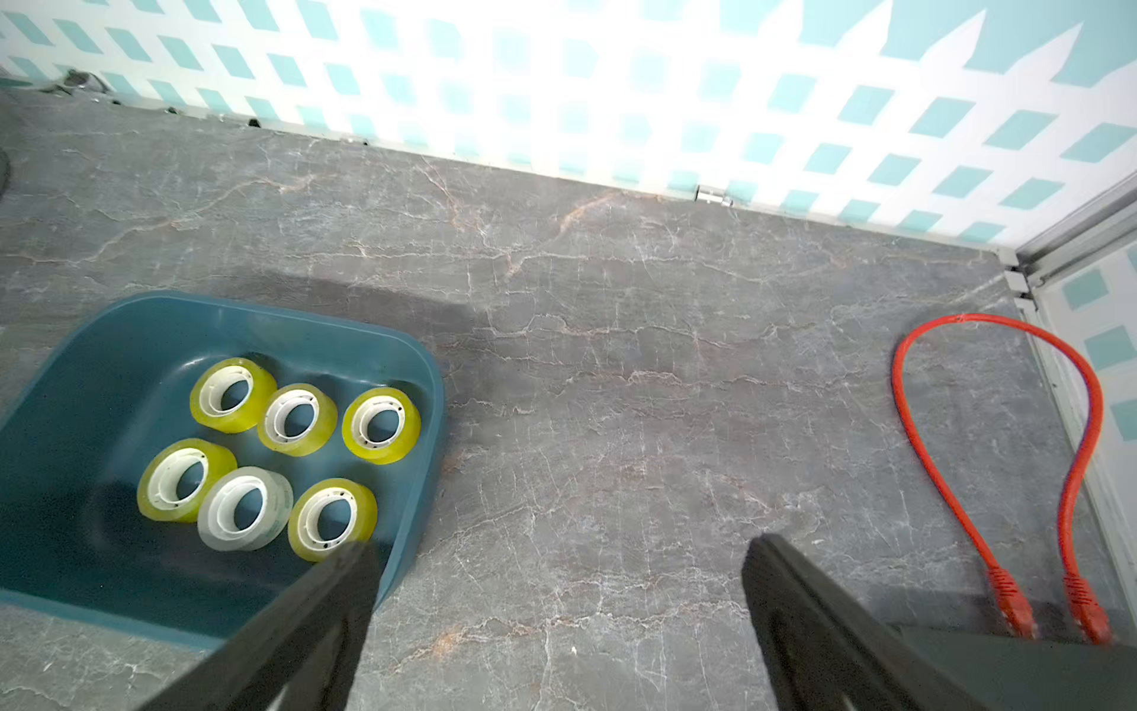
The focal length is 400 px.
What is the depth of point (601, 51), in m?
0.339
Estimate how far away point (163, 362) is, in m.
0.291
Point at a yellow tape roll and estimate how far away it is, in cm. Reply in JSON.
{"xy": [160, 505], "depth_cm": 25.9}
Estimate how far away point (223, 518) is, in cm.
26.1
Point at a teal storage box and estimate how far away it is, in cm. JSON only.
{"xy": [104, 566], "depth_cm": 25.1}
